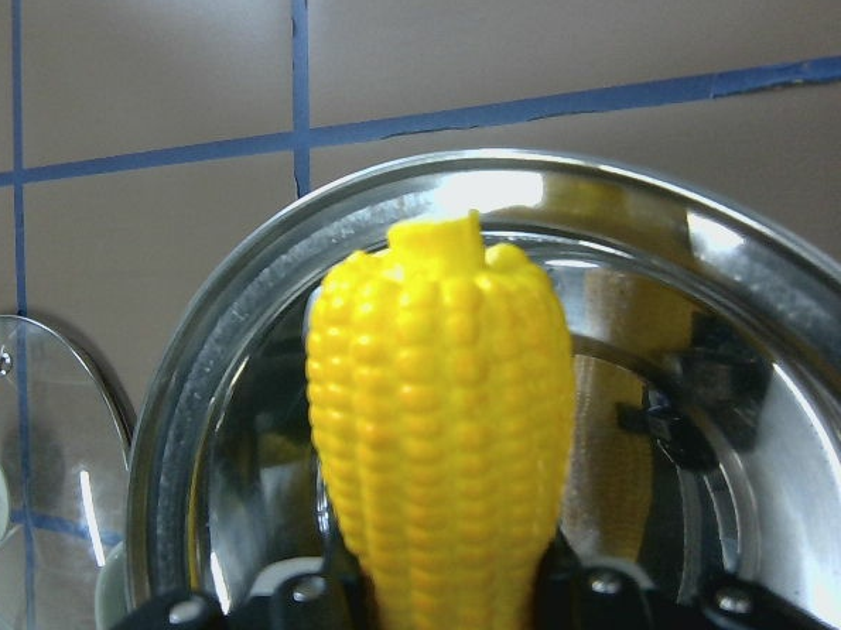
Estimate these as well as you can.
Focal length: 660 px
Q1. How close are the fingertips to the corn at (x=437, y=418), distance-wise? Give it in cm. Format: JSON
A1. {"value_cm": 5.4}

